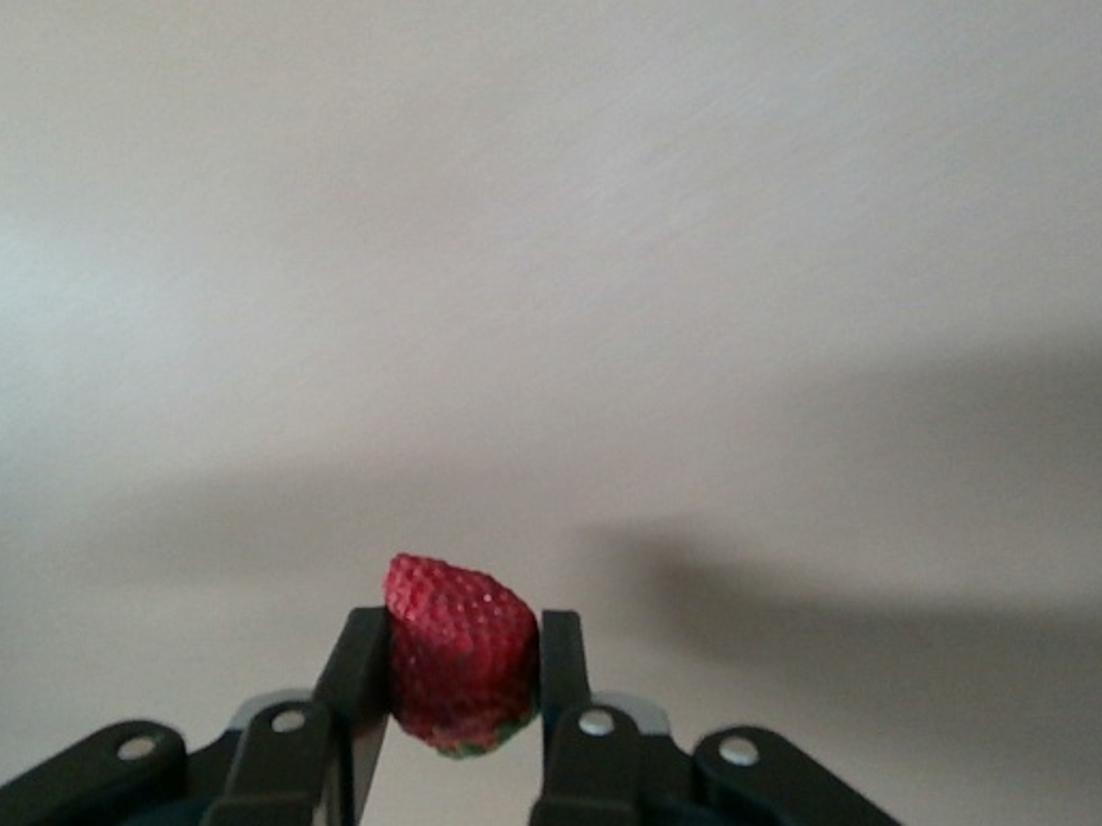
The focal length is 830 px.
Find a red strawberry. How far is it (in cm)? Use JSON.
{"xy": [463, 634], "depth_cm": 15.0}
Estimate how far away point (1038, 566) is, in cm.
17.2
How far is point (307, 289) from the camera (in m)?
0.255
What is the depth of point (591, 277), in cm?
21.1
